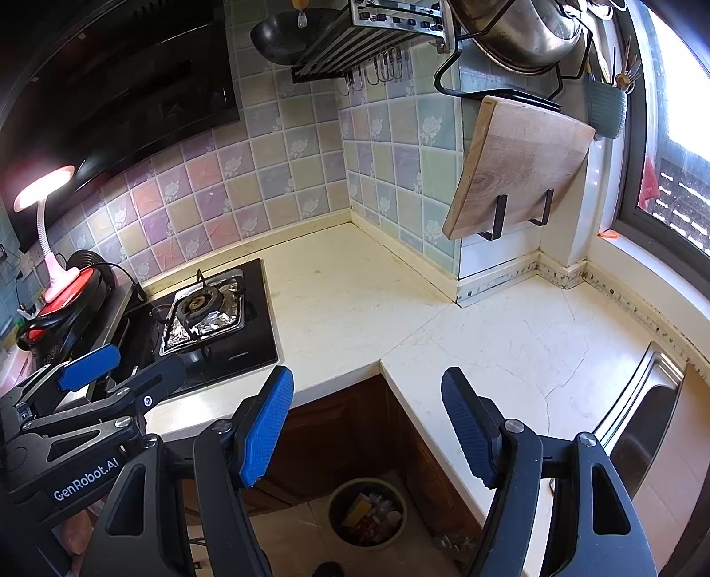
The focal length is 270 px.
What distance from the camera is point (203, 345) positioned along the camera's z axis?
21.52 inches
